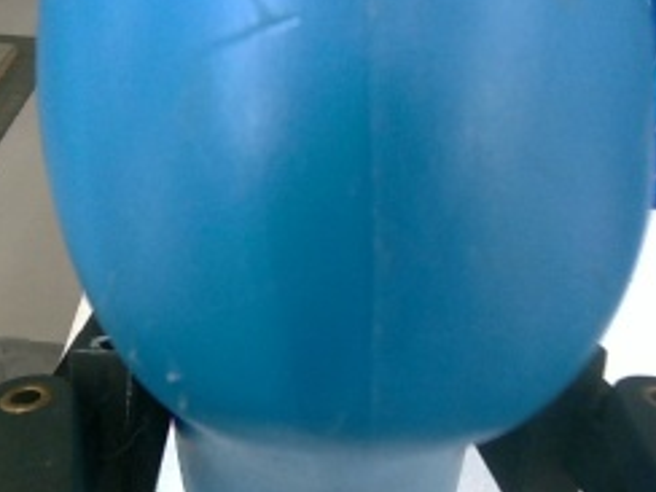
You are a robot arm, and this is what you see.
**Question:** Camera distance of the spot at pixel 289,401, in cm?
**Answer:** roughly 5.6 centimeters

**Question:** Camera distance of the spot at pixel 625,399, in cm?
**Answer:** roughly 7.2 centimeters

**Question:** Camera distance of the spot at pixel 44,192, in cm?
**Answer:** roughly 128.4 centimeters

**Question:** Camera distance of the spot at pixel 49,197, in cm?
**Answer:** roughly 127.3 centimeters

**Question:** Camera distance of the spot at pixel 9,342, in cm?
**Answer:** roughly 42.4 centimeters

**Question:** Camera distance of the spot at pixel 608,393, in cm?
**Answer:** roughly 7.6 centimeters

